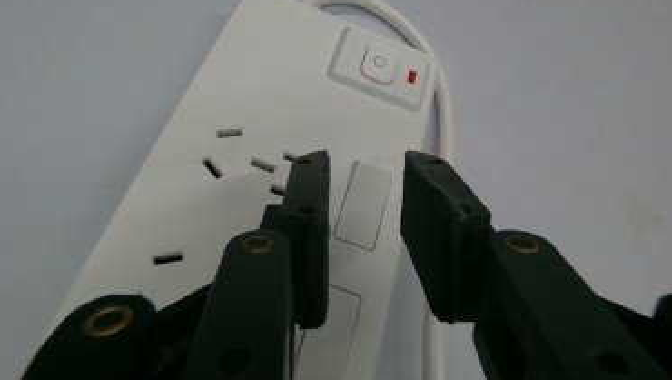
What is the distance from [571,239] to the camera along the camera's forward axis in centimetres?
17.5

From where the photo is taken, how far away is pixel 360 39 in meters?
0.157

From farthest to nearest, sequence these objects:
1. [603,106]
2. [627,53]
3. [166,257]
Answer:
[627,53], [603,106], [166,257]

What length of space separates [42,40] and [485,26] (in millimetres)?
211

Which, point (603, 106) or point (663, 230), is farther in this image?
point (603, 106)

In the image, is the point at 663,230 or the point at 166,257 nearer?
the point at 166,257

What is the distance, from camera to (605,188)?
190 millimetres

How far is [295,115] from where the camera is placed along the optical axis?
13.8 cm

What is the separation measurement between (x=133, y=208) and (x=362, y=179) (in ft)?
0.232

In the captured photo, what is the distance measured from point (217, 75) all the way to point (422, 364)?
0.125 metres

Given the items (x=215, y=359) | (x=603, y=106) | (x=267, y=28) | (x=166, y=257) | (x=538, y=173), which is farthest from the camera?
(x=603, y=106)

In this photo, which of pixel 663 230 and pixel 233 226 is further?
pixel 663 230

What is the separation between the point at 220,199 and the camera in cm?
12.1

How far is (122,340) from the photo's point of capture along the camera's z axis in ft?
0.184

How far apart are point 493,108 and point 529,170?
3.5 cm

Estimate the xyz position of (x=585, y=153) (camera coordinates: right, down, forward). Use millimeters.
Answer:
(126, -18, 196)

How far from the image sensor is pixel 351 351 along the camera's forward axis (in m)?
0.112

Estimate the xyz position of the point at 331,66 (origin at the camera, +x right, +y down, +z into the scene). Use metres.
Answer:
(-0.002, -0.047, 0.149)

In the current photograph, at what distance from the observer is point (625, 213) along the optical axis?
0.614ft

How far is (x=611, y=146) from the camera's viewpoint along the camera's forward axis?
0.665 feet

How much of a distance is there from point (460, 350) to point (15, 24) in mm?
213

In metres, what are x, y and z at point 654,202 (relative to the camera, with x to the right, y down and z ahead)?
(0.159, 0.006, 0.193)

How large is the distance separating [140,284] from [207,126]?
5.3cm
